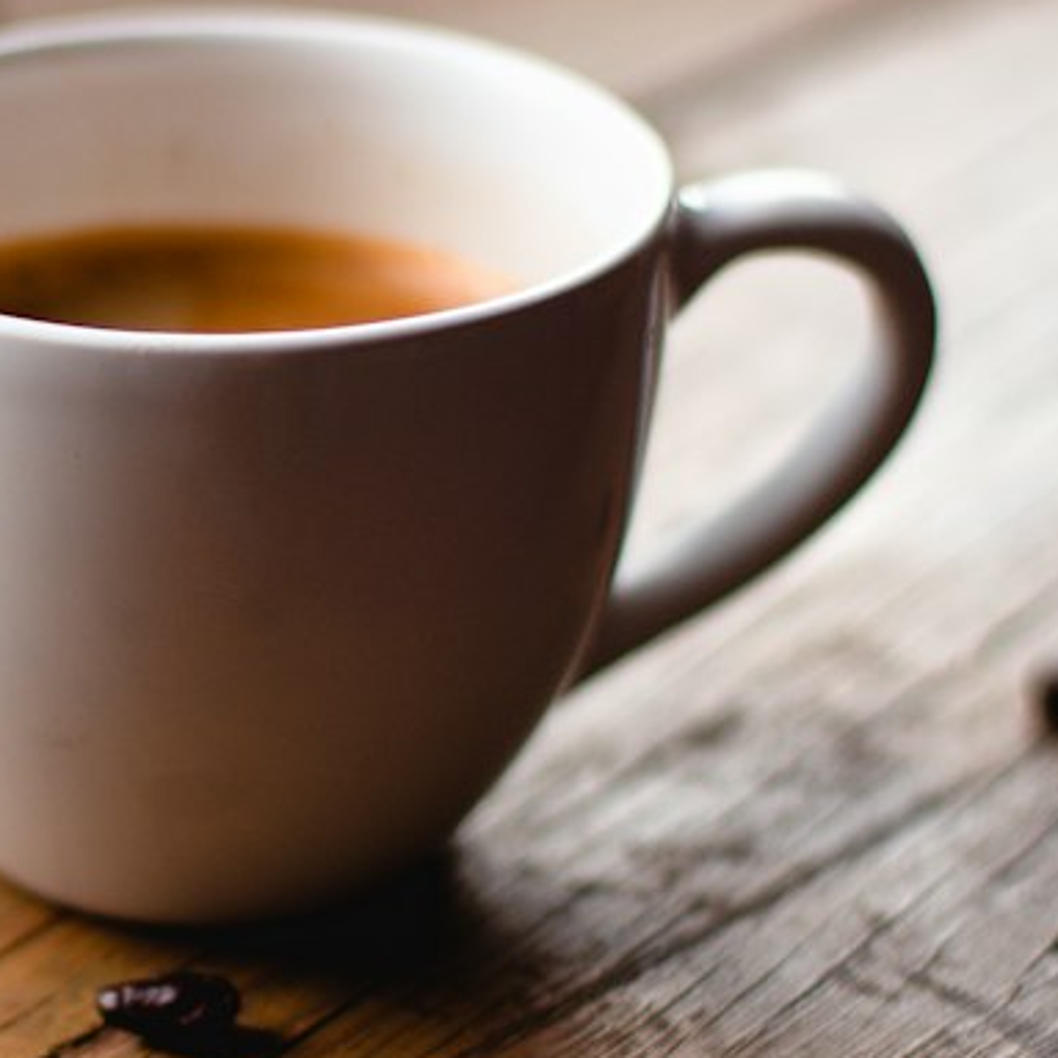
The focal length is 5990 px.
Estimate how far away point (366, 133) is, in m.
0.44
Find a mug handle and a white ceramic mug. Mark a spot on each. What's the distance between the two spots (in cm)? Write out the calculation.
Mug handle: at (835, 426), depth ~ 43.7 cm
White ceramic mug: at (255, 484), depth ~ 39.4 cm
Gap across the image ~ 4.5 cm
Depth gap = 43.7 - 39.4 = 4.3 cm
Distance = sqrt(gap across the image**2 + depth gap**2) = sqrt(4.5**2 + 4.3**2) = 6.2 cm
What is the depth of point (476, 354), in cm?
39.4
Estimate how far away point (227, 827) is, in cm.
41.3
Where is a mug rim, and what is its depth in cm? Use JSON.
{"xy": [197, 31], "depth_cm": 44.3}
